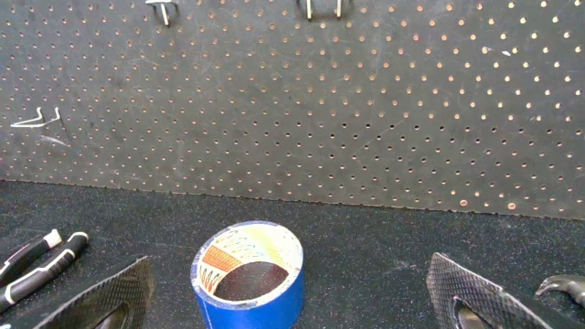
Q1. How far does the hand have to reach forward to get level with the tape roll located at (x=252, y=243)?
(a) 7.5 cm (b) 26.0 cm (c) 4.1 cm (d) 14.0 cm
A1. d

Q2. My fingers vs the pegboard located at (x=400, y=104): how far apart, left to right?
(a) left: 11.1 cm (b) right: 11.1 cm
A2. b

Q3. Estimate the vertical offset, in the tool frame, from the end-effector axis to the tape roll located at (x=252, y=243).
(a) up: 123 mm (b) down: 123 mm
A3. b

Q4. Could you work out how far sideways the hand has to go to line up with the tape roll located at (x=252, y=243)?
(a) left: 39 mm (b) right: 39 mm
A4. a

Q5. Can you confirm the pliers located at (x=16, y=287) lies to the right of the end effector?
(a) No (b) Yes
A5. a

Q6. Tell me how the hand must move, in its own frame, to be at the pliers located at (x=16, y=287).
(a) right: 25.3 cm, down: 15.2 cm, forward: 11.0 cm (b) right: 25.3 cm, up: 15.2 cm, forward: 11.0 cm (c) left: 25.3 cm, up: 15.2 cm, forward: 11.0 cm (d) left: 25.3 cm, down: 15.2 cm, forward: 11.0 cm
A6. d

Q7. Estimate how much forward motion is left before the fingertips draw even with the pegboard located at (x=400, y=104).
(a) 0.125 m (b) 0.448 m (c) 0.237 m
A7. c

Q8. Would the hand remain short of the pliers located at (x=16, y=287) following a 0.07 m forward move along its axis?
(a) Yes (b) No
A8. a

